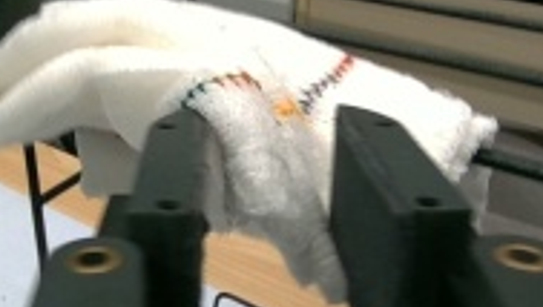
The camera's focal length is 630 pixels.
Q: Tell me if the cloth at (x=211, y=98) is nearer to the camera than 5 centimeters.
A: nope
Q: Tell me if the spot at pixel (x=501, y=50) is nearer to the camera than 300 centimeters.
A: yep
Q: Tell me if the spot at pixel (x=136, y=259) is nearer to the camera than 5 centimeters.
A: nope
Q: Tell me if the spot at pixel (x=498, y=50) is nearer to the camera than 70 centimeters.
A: nope
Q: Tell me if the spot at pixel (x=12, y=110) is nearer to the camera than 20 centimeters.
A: yep
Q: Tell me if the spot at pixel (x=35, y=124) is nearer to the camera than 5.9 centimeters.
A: nope
